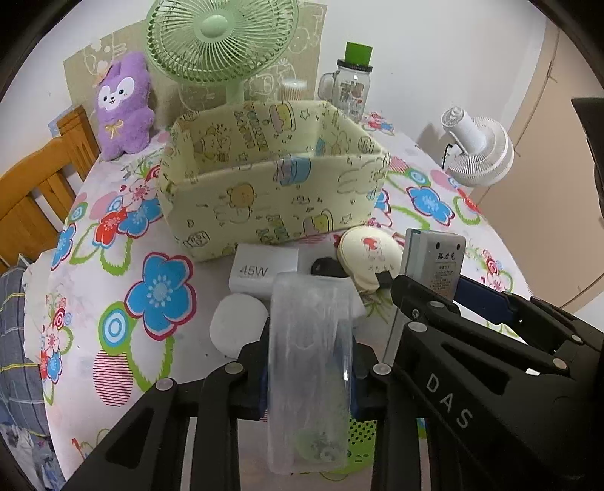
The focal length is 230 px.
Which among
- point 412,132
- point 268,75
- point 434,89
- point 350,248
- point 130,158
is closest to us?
point 350,248

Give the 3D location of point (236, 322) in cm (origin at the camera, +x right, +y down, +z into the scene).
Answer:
(-5.4, 4.6, 17.4)

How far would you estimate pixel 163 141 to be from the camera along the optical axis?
35.0 centimetres

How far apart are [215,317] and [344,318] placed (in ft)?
0.414

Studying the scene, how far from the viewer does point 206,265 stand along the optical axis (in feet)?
0.709

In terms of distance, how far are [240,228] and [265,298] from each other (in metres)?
0.064

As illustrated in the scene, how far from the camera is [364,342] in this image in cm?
19.2

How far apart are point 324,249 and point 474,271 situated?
205mm

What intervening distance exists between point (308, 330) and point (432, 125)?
921 mm

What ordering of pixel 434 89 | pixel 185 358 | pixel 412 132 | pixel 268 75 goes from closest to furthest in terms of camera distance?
pixel 185 358 → pixel 268 75 → pixel 434 89 → pixel 412 132

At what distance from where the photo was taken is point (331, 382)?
0.241ft

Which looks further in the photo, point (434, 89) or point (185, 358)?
point (434, 89)

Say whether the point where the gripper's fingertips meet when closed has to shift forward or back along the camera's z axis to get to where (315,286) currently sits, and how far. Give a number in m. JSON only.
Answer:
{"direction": "back", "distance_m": 0.041}

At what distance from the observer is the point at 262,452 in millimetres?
134

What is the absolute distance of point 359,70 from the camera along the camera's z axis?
320mm

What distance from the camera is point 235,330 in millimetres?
171

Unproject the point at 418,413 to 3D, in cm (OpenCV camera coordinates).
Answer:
(3.5, 4.6, 5.4)

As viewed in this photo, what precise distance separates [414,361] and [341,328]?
0.031 meters

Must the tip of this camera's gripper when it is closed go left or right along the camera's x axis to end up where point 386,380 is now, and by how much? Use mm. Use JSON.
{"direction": "right", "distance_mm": 27}

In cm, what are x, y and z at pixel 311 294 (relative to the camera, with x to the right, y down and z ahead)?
(0.3, 1.1, 8.7)

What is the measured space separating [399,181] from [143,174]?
1.357ft

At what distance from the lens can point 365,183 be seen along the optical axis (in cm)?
19.7

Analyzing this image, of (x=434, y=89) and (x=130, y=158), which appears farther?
(x=434, y=89)

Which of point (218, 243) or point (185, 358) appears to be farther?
point (218, 243)

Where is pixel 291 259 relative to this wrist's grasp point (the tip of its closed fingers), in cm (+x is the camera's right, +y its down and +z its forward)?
(-1.1, -3.9, 7.0)

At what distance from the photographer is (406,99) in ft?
1.778

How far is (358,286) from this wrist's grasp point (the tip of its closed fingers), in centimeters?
9.6
